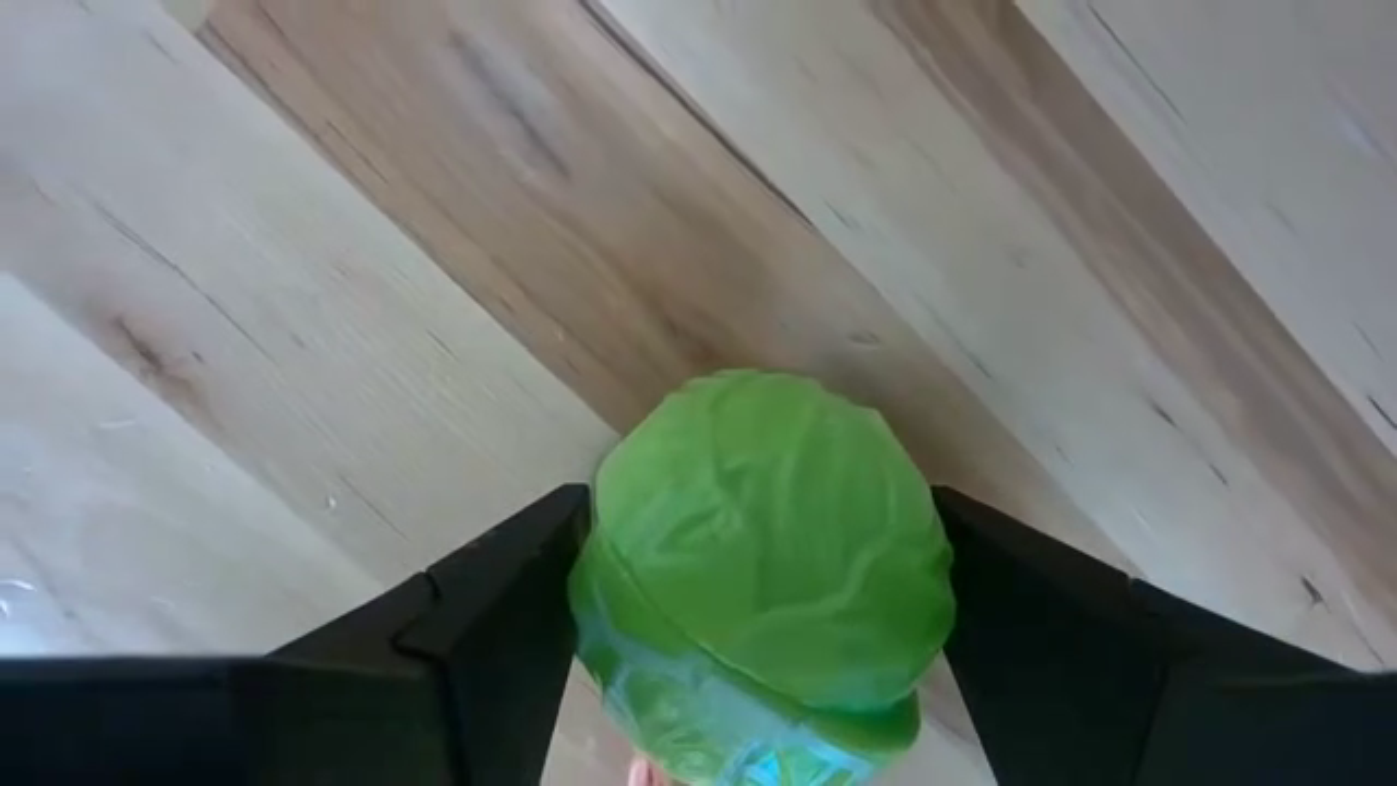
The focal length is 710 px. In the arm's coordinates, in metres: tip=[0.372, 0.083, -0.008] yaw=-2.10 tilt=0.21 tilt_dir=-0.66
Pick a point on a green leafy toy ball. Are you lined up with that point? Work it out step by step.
Green leafy toy ball: pixel (758, 586)
Where the gripper would land: (769, 523)
Offset right in the picture ≈ -0.005 m
Offset up in the picture ≈ 0.002 m
Picture right, in the arm's axes = (cos(yaw), sin(yaw)) = (cos(-2.10), sin(-2.10)) = (-0.505, -0.863)
Picture up, in the arm's axes = (-sin(yaw), cos(yaw)) = (0.863, -0.505)
Move = offset right × picture right + offset up × picture up = -0.005 × (-0.505, -0.863) + 0.002 × (0.863, -0.505) = (0.004, 0.003) m
Goal = tip + move = (0.372, 0.083) + (0.004, 0.003) = (0.376, 0.086) m
Distance to move = √(0.004² + 0.003²) = 0.005 m
Lined up (within 0.02 m)? 0.005 < 0.02, so yes
